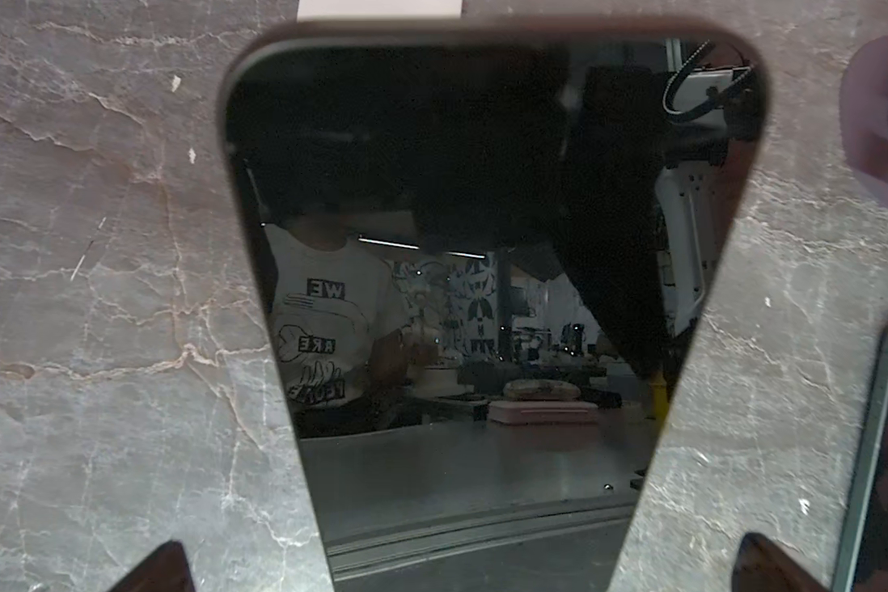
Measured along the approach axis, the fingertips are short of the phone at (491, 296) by 0.010 meters.
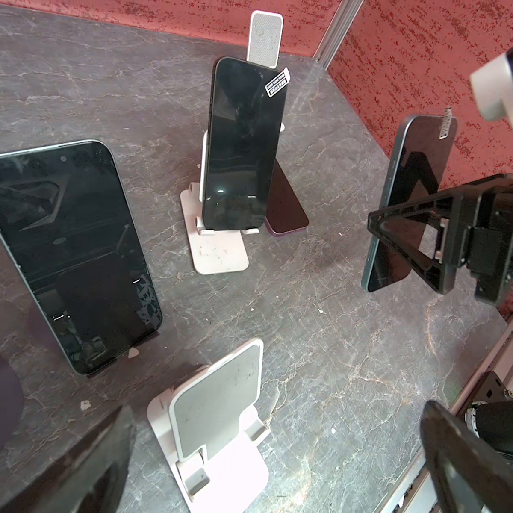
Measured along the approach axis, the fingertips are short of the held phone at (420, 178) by 0.178 meters.
